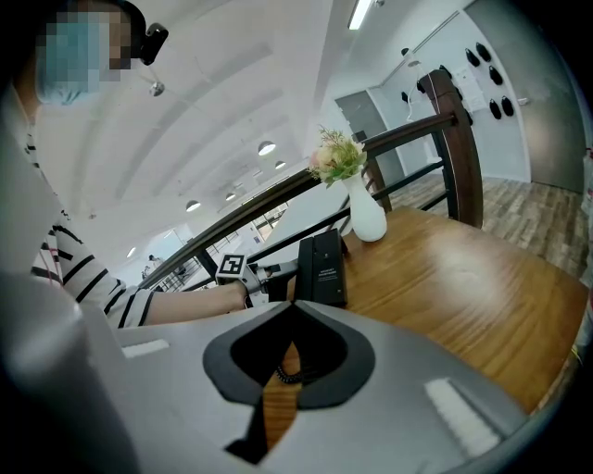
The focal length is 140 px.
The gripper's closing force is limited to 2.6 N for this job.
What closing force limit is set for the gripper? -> The closing force limit is 2.6 N.
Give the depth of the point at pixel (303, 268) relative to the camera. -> The distance from the camera to the point at pixel (303, 268) is 352 mm.
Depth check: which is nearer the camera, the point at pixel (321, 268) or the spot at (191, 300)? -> Between the point at pixel (321, 268) and the spot at (191, 300), the one that comes first in depth is the spot at (191, 300).
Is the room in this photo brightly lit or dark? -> Brightly lit
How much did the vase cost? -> The photo can't show that.
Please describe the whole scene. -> A wide-angle view shows a wooden table with a white vase of flowers and a black box-like object on it, next to a dark railing. A masked person in a striped top is on the left, with an arm reaching toward the black object. Behind them is a white room with ceiling lights and dark items hanging on a far wall.
